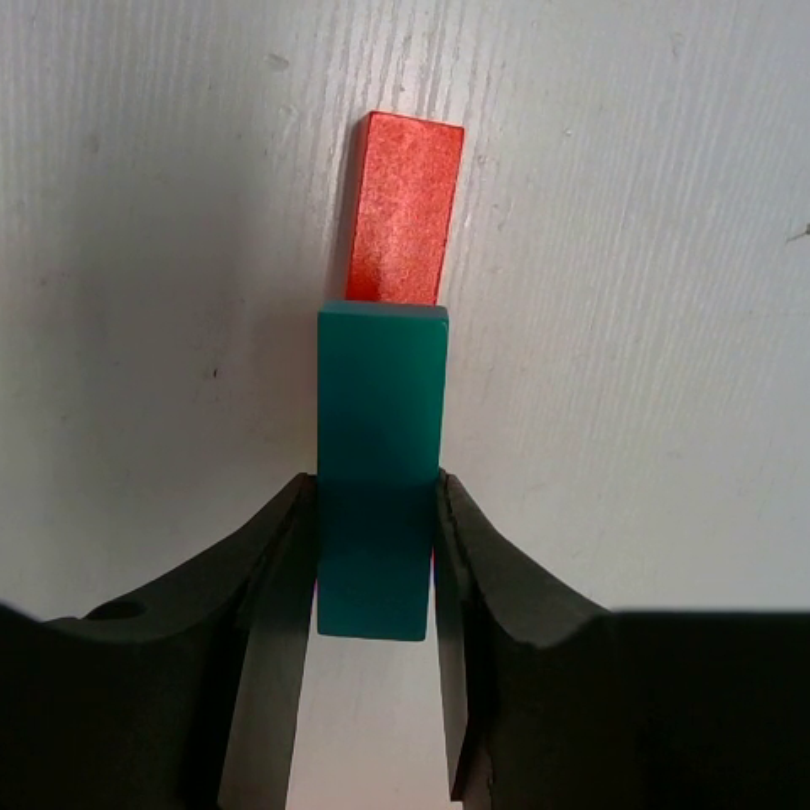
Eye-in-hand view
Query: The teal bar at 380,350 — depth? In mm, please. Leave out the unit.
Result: 129
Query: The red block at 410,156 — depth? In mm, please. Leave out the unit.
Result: 169
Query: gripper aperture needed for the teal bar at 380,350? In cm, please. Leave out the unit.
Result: 2.5
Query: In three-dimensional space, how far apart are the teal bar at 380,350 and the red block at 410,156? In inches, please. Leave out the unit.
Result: 2.7
